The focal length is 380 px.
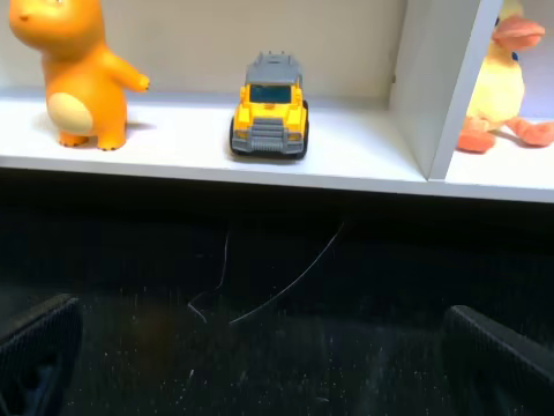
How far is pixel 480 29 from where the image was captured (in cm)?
24.5

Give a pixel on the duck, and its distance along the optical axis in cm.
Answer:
[500, 86], 33.4 cm

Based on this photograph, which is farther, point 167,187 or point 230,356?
point 167,187

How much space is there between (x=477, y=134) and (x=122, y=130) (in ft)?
1.008

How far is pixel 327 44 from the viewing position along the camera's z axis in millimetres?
425

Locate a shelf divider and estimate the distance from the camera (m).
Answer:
[434,81], 0.301 m

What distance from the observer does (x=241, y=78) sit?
450 mm

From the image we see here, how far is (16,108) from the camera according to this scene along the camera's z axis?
40.4 centimetres

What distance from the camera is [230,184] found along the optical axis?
0.450 m

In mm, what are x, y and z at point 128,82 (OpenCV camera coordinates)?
(-126, -106, 305)

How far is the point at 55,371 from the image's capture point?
0.083 m

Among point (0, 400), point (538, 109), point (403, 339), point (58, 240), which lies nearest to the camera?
point (0, 400)

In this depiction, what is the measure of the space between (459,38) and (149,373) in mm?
306

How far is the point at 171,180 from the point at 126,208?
0.072 m

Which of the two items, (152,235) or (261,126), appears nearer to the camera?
(261,126)

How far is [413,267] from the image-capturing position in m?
0.345

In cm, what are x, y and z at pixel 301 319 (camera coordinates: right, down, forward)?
(1.8, 8.5, 28.9)

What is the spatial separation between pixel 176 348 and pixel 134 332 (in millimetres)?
36

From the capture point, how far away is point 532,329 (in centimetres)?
29.3
